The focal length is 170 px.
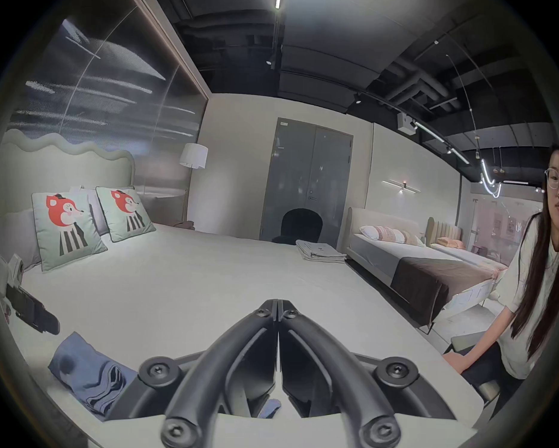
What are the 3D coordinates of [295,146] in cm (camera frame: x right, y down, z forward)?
(27.0, -134.3, 277.4)

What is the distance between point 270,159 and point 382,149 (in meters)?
2.26

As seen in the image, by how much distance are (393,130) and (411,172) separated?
101.4 centimetres

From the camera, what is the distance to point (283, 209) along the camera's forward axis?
115.50 inches

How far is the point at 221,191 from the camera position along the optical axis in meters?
2.80

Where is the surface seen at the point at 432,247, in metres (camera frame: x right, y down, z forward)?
(3.570, 0.521, 2.904)

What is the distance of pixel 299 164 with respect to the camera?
282.8 cm

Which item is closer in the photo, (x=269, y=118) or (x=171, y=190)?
(x=171, y=190)

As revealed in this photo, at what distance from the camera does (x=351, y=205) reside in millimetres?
2999

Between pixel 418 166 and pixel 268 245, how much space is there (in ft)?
13.02

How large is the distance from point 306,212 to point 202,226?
1.89 meters

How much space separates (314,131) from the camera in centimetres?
274.9

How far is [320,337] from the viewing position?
0.07 m

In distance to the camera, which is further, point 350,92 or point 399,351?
point 350,92

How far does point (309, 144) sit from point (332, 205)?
3.853 ft

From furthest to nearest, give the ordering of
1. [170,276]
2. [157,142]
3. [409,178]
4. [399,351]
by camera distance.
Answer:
[409,178] > [157,142] > [170,276] > [399,351]

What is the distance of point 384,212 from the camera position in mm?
3036

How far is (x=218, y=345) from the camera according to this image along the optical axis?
0.06 m

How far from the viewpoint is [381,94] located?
2.47 m

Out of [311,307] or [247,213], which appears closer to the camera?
[311,307]

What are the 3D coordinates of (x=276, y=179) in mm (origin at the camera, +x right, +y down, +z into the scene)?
(-45, -751, 2845)

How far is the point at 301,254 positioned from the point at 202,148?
1.88 m

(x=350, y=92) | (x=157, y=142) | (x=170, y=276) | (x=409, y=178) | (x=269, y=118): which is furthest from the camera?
(x=409, y=178)
